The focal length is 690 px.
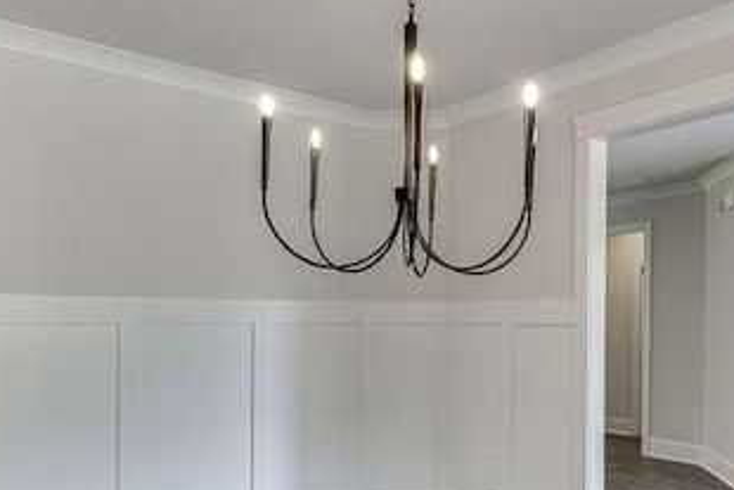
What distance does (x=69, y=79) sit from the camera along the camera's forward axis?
3.56m

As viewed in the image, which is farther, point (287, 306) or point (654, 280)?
point (654, 280)

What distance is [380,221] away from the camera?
4.46m

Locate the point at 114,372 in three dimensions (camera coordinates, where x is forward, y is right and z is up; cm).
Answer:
(352, -124, -65)

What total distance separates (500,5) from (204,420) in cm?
253

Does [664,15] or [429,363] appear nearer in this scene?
[664,15]

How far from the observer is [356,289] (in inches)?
171

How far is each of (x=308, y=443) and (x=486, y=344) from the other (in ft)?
4.00

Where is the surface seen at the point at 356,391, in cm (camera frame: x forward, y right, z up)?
(427, -6, -93)

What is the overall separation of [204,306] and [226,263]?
269mm

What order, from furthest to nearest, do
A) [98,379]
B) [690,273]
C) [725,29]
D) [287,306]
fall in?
[690,273] > [287,306] > [98,379] > [725,29]

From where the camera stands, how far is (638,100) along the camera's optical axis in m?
3.29

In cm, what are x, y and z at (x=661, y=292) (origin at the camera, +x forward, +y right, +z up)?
(652, 288, -47)

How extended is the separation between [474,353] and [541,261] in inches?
28.9

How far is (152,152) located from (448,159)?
1744mm

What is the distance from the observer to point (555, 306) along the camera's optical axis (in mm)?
3623

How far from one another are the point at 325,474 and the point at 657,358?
388cm

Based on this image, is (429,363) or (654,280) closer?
(429,363)

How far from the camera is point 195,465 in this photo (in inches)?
146

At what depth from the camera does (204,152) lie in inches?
154

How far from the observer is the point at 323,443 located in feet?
13.6

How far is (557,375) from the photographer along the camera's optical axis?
11.7 feet

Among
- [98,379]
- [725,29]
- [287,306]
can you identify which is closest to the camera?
[725,29]
